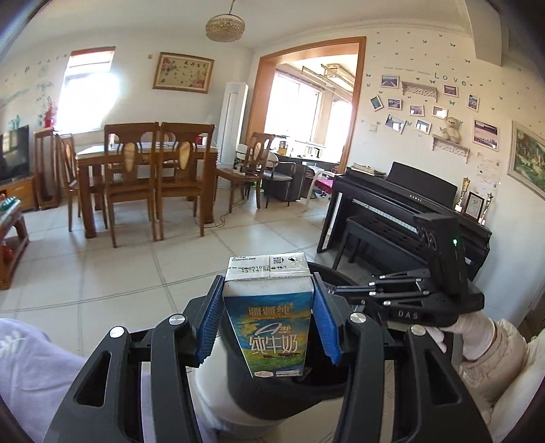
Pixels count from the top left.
* **Euclidean distance the point at 120,257 to the black piano at 402,218:** 2.05 m
* **depth of the point at 381,222:** 1.53 m
* **pixel of the tiled floor:** 102,266
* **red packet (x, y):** not found
* **depth reading for the point at 145,197:** 1.51 m
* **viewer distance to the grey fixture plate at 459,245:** no grey fixture plate visible
